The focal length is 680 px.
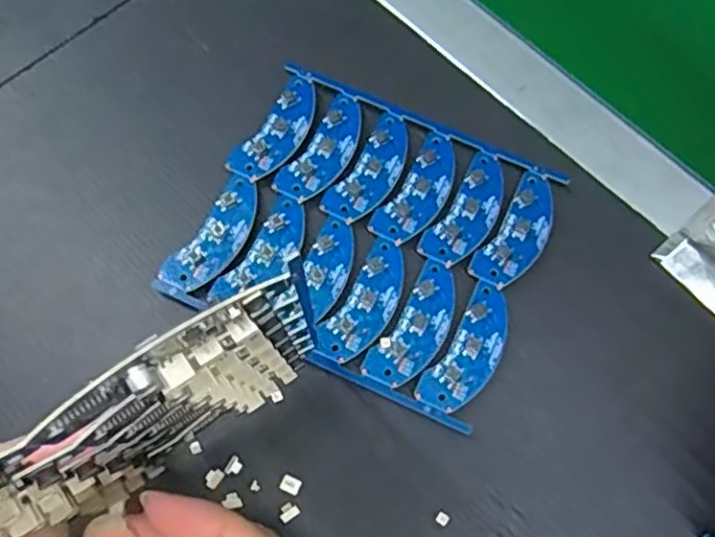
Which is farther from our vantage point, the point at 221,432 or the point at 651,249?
the point at 651,249

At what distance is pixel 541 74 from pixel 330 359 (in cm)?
20.1

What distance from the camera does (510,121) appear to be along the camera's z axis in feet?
1.190

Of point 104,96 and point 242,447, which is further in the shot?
point 104,96

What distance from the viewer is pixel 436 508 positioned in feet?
0.952

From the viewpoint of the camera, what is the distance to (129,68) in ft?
1.211

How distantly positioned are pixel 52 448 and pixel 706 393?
27.9 centimetres

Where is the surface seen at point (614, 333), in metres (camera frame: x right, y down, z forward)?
(0.122, 0.031, 0.321)

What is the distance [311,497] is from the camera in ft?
0.954

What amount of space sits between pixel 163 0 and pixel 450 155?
0.189m

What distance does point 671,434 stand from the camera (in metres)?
0.305

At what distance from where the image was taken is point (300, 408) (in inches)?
11.88

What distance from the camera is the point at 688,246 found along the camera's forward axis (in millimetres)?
334

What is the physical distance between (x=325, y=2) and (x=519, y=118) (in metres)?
0.130

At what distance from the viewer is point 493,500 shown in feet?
0.961

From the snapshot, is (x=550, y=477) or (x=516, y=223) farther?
(x=516, y=223)

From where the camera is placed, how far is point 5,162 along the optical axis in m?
0.344

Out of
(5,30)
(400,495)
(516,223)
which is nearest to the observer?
(400,495)

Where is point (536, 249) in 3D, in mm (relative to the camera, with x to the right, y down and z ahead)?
(86, -9, 326)

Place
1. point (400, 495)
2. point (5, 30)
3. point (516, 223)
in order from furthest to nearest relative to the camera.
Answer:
point (5, 30), point (516, 223), point (400, 495)

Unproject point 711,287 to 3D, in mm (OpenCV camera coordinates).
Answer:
(172, 9, 328)

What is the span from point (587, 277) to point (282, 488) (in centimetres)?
17.4

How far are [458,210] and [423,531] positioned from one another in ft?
0.488
